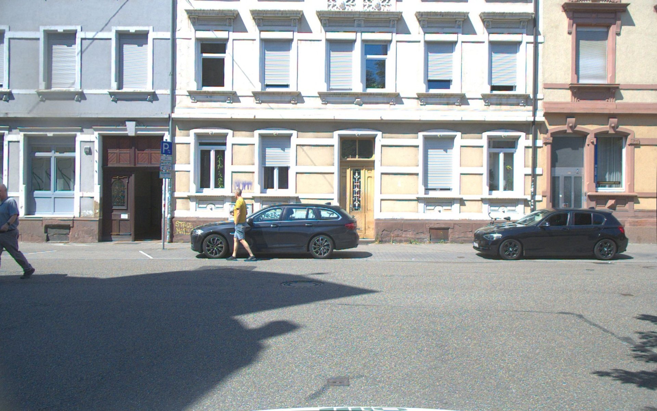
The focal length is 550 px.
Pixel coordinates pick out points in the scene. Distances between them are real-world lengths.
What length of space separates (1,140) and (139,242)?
6.26m

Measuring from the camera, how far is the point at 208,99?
20227 mm

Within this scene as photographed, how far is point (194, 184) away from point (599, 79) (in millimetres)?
15406

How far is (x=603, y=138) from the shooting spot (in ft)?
68.6

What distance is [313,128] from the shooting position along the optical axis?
2026 centimetres

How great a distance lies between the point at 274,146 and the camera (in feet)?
67.1

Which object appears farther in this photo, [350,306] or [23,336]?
[350,306]

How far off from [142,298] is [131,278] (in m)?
2.43

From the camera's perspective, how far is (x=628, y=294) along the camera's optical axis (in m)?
9.17

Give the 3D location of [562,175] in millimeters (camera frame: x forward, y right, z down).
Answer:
(20474, 8448, -934)

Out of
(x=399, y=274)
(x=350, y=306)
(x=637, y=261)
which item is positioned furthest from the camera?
(x=637, y=261)

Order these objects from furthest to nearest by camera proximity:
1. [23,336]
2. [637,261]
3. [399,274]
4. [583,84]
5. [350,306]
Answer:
[583,84], [637,261], [399,274], [350,306], [23,336]

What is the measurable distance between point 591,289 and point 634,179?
12.8 m

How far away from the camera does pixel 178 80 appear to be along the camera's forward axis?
2024 centimetres

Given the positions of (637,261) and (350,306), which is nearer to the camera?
(350,306)

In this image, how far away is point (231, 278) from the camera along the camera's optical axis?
10.8m

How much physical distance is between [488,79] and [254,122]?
28.5 ft

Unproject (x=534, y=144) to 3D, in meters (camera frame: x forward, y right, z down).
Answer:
(20.15, 7.32, -2.01)

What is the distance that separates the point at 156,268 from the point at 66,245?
8680 mm

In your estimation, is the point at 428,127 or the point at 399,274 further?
the point at 428,127

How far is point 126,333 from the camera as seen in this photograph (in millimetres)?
6569

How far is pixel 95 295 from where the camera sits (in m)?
9.02

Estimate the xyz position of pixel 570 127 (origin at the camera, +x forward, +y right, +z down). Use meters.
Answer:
(20.23, 8.66, -2.60)
